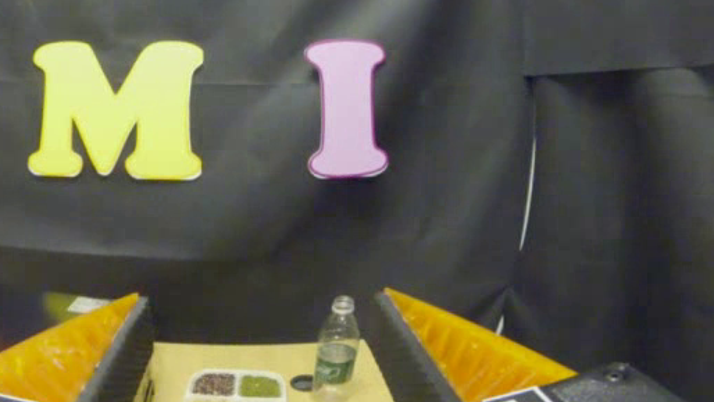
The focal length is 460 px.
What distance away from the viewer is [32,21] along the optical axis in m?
0.598

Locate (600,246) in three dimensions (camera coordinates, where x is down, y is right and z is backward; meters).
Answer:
(0.120, 0.474, -0.757)

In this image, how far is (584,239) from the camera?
2.610ft

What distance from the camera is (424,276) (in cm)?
93.8

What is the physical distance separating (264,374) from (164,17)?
2.423 feet

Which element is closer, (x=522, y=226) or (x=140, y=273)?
(x=140, y=273)

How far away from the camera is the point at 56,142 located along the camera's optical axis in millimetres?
667

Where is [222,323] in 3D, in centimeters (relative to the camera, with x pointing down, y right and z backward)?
(28.4, -25.0, -82.6)

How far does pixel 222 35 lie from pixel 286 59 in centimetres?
13.0

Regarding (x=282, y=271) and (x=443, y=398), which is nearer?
(x=443, y=398)

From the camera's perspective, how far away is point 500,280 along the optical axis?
998 mm

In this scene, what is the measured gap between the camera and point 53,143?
66.5 cm

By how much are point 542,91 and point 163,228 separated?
32.98 inches

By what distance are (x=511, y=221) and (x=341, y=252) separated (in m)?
0.397

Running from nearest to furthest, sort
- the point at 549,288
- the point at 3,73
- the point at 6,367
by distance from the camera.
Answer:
1. the point at 6,367
2. the point at 3,73
3. the point at 549,288

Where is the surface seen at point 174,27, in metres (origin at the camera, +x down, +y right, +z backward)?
(-0.357, -0.326, -0.699)

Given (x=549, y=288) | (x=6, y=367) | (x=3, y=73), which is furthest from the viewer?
(x=549, y=288)

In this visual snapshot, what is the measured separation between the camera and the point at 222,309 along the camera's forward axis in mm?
821

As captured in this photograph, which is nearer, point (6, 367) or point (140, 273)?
point (6, 367)

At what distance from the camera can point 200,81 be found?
0.735 meters

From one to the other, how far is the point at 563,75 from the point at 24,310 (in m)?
1.052

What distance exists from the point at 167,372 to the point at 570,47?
1.003 metres

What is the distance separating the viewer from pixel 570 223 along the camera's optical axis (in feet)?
2.730
